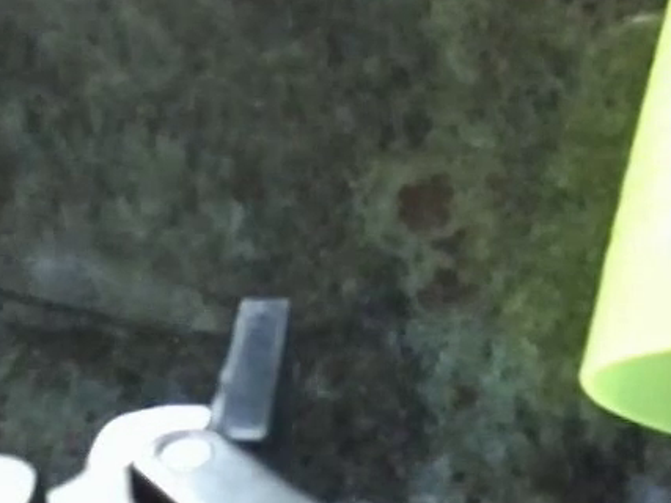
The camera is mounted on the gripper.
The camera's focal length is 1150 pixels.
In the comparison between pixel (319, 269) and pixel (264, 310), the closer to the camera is pixel (264, 310).
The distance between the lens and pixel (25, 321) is 19.8 centimeters.
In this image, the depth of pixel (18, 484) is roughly 11.1 centimeters.
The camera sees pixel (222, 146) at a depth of 20.6 centimeters.
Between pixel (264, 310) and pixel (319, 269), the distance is 5.2 centimeters.
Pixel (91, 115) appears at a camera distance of 20.4 centimeters.
